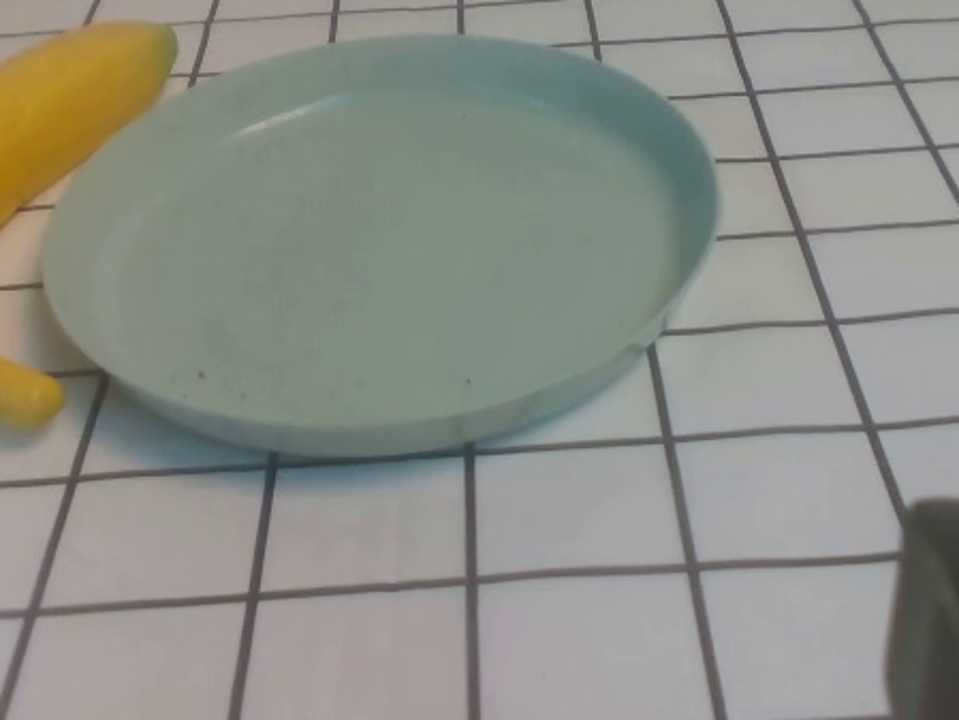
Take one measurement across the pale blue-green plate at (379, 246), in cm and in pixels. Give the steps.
Physical size ≈ 18.2 cm
Edges: (45, 281), (717, 214)
Size in the image = √((717 - 45)² + (281 - 214)²) = 675 px
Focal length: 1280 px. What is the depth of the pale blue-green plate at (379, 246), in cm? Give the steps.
Depth = focal length × physical size / size in the image = 1280 × 18.2 / 675 = 34.5 cm
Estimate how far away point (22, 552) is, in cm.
29.0
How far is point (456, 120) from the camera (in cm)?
41.9
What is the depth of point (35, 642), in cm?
27.2
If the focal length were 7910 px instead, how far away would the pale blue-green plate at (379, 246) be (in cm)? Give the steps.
Depth = focal length × physical size / size in the image = 7910 × 18.2 / 675 = 213.3 cm
